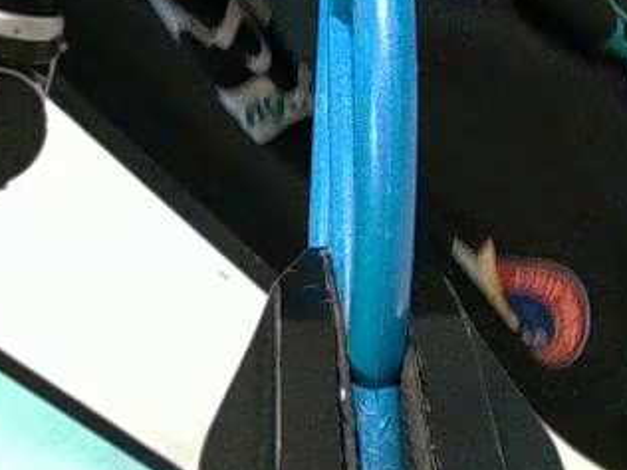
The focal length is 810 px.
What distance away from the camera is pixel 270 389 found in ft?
0.25

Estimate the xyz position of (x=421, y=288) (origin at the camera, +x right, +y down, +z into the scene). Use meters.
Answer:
(0.012, 0.006, 0.088)

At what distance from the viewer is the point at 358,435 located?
78 millimetres

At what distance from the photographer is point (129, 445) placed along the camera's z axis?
1162 millimetres

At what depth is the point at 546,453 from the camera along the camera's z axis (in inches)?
2.91

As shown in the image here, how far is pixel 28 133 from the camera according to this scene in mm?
418

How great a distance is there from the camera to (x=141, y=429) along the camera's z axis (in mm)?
1185

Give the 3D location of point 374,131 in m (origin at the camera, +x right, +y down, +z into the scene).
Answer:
(0.006, -0.010, 0.076)

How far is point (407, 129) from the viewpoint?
7.6cm

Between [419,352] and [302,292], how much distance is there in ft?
0.05

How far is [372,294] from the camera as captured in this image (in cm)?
8.0

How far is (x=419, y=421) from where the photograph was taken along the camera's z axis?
7.5 cm

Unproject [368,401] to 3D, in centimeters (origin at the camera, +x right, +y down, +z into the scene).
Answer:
(0.5, 1.6, 8.0)
